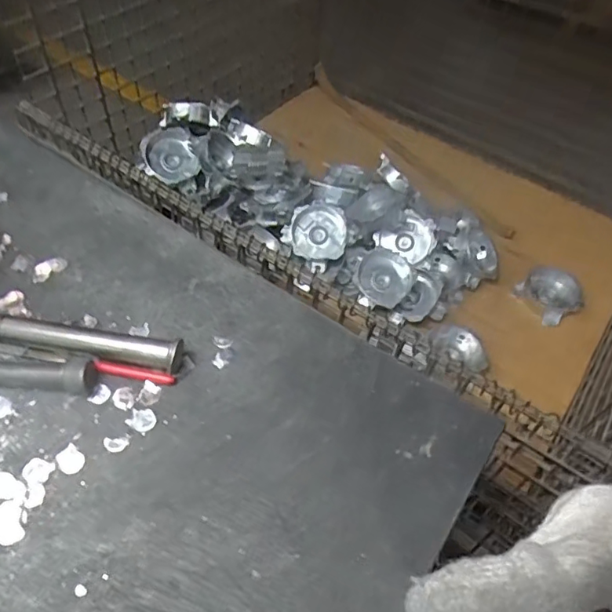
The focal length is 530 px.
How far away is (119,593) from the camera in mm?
295

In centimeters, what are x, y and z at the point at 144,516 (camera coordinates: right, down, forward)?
(-9.7, 12.7, 32.0)

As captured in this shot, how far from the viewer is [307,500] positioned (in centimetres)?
33.2

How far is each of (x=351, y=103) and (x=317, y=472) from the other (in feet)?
5.069

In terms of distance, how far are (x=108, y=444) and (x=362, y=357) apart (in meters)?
0.184

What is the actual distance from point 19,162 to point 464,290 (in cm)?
98.2

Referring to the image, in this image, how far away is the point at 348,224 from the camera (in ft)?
4.044

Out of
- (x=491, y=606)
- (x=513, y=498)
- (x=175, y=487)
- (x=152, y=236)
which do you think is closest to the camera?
(x=491, y=606)

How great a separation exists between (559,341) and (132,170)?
0.980 meters

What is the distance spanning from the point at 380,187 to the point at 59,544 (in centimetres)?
116.1

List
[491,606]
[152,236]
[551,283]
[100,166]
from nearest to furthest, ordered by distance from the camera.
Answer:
1. [491,606]
2. [152,236]
3. [100,166]
4. [551,283]

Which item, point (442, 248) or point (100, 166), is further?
point (442, 248)

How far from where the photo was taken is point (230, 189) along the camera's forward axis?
4.117 feet

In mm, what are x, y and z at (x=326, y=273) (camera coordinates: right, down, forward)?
(46, -75, 1232)

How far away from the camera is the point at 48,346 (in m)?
0.376

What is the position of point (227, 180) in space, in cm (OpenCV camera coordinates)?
(-18.0, -28.9, 123.0)

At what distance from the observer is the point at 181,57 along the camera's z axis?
135.4cm

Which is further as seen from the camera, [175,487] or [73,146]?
[73,146]

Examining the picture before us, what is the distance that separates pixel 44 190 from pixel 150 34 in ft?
3.019

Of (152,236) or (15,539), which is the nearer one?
(15,539)

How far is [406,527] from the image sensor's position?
0.324m

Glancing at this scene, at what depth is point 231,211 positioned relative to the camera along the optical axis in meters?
1.283

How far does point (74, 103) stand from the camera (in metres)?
1.141
